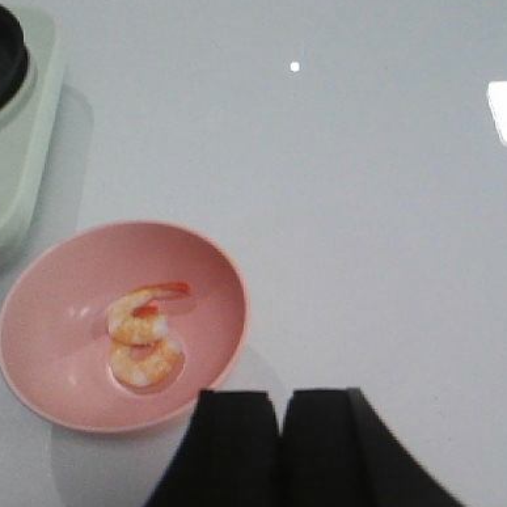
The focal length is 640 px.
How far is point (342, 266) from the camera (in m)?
0.438
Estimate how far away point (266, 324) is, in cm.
41.0
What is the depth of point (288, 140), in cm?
51.3
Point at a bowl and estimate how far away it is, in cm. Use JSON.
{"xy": [53, 338], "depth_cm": 37.5}
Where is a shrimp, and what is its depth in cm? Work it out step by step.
Position in the image: (134, 371)
Edges: (111, 367), (182, 358)
Size in pixels = sqrt((182 - 111)**2 + (367 - 358)**2) = 72 px
Physical size ~ 4.2 cm
Distance from the camera = focal length * physical size / size in pixels = 640 * 4.2 / 72 = 37.3 cm
